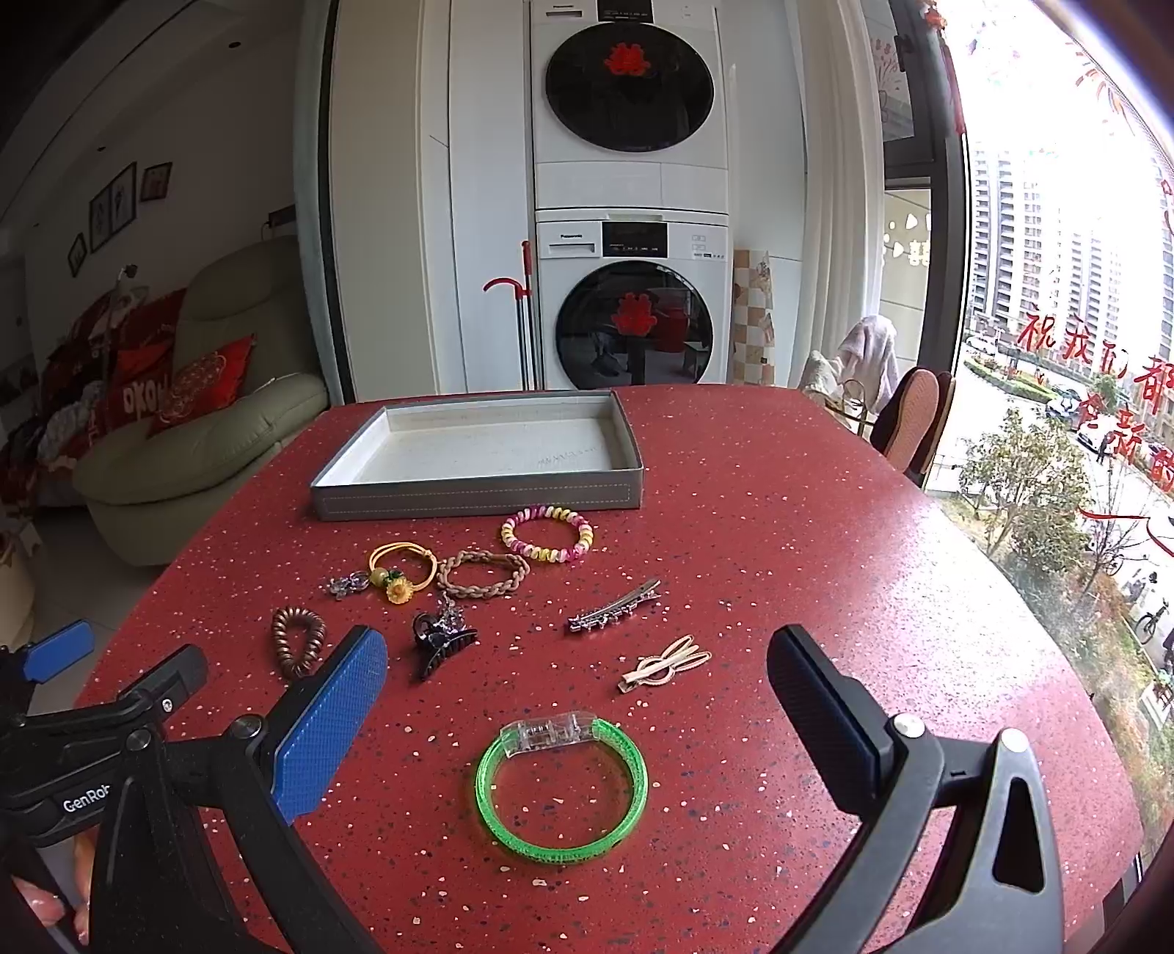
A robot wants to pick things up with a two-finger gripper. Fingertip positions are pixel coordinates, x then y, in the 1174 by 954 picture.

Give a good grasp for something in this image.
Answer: [[399, 629], [470, 681]]

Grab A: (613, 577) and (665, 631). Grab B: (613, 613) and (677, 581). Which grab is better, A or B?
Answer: A

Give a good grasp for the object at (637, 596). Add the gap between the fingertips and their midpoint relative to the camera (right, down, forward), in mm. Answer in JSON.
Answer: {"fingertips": [[613, 592], [641, 625]], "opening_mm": 33, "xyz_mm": [33, 66, 273]}

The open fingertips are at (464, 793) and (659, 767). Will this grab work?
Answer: Yes

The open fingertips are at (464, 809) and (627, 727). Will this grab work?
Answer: Yes

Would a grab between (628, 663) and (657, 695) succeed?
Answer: Yes

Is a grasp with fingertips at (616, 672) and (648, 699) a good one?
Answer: Yes

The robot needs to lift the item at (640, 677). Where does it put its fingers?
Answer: [[627, 658], [668, 693]]

